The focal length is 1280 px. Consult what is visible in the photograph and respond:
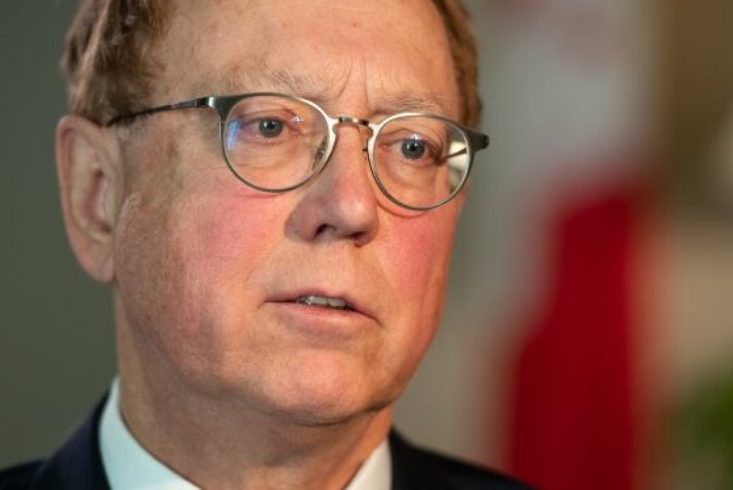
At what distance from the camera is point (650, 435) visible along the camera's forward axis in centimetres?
418

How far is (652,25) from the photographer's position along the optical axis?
4245mm

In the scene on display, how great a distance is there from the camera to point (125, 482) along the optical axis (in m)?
1.67

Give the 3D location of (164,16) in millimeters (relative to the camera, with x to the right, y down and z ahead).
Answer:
(-259, -294, 1661)

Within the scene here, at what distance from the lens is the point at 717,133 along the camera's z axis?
654 centimetres

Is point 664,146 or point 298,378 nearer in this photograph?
point 298,378

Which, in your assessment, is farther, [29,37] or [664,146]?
[664,146]

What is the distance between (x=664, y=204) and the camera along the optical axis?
21.1 ft

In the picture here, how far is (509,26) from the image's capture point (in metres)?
4.30

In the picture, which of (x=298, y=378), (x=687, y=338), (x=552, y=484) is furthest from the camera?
(x=687, y=338)

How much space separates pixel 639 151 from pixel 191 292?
9.14ft

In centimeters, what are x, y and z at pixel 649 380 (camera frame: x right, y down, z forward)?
(92, 44, 417)

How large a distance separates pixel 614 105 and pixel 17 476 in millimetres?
2724

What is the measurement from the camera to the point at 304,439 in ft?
5.23

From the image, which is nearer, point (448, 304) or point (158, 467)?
point (158, 467)

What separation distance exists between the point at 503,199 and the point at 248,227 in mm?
2856

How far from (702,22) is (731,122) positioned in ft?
2.73

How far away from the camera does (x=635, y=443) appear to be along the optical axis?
4031 millimetres

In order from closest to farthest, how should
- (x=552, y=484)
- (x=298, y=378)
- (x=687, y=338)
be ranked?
(x=298, y=378)
(x=552, y=484)
(x=687, y=338)

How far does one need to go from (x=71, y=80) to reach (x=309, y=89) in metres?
0.48

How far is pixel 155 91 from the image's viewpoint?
5.40 ft

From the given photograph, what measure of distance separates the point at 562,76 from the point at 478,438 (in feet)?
4.02

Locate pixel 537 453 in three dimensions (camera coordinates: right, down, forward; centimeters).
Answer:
(55, 67, 408)
